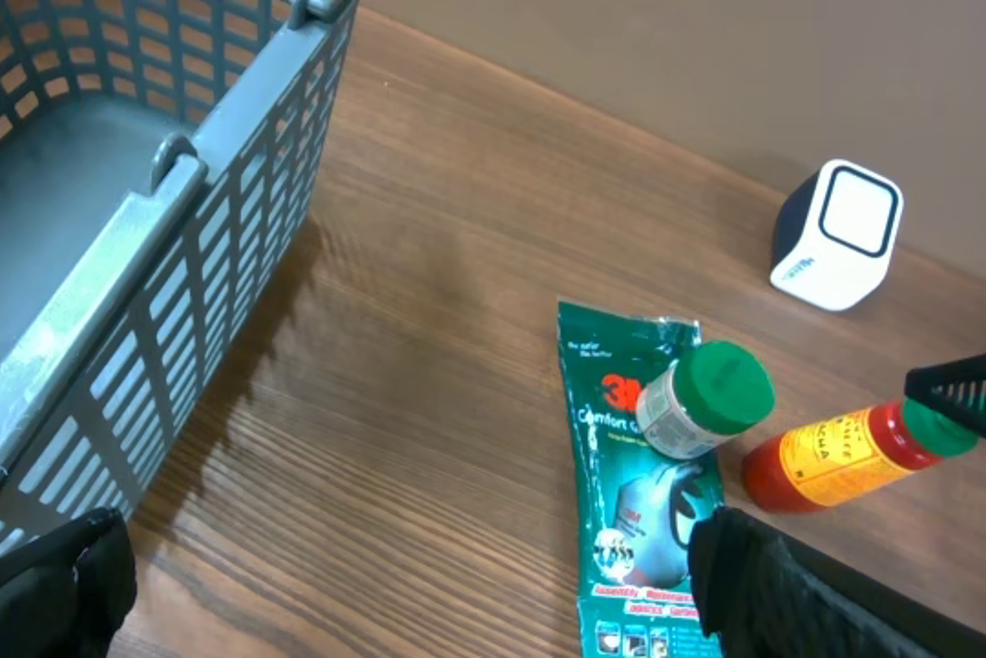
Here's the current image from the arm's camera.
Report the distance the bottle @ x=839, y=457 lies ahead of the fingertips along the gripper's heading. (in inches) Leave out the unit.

10.1

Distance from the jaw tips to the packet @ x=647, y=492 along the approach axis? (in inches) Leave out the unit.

11.0

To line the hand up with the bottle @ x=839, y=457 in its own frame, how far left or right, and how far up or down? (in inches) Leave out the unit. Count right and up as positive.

11.4, -7.3

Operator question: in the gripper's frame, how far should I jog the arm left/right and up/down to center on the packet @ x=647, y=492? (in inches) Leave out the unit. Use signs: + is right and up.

6.8, -9.3

